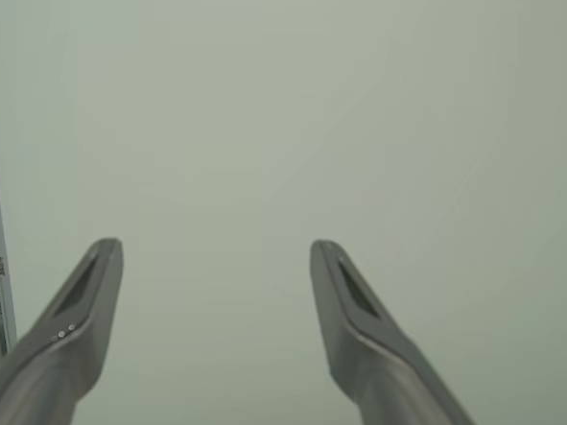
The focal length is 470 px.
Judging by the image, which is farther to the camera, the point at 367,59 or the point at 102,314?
the point at 367,59

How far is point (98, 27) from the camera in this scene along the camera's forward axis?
2.174 ft

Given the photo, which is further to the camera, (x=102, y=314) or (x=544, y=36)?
(x=544, y=36)

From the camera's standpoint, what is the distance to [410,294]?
26.97 inches

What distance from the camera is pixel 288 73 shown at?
2.123ft

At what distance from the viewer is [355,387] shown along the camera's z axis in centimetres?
8.3

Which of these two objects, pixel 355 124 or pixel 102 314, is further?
pixel 355 124

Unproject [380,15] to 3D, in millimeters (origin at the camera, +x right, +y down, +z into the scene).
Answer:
(119, -246, 622)

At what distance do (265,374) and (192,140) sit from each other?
14.96 inches

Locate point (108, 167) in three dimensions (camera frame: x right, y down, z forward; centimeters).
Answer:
(-27.0, -7.1, 70.1)

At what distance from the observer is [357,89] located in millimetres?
643

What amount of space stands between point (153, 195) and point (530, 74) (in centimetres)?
51.7

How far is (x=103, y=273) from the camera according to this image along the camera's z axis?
8.8 cm

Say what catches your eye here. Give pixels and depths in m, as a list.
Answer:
- wall (258, 90): 0.655 m

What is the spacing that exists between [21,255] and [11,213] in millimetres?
76

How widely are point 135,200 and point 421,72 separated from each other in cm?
43.5

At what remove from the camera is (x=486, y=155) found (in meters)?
0.641

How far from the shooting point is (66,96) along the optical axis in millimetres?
689
